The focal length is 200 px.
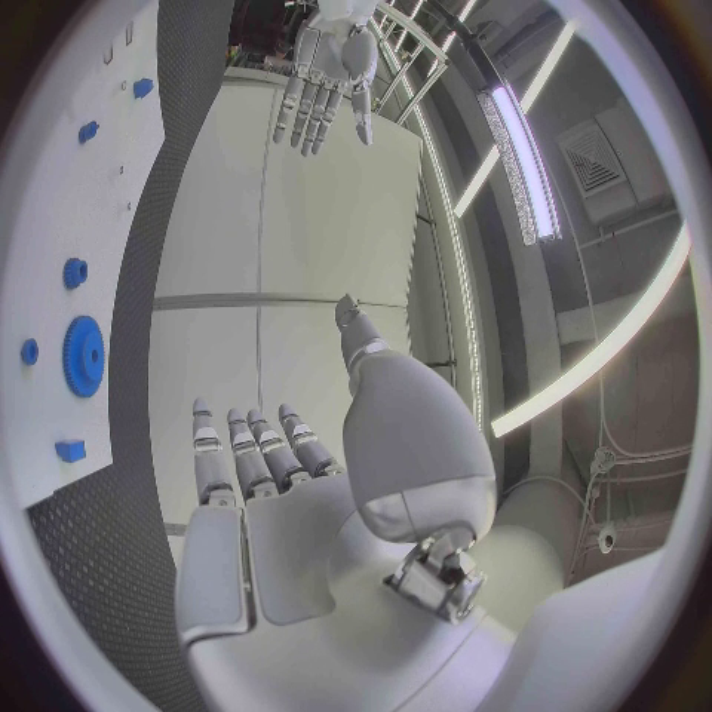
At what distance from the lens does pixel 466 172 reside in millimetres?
1731

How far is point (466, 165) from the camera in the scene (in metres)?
1.71

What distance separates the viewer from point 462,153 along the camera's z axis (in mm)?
1724
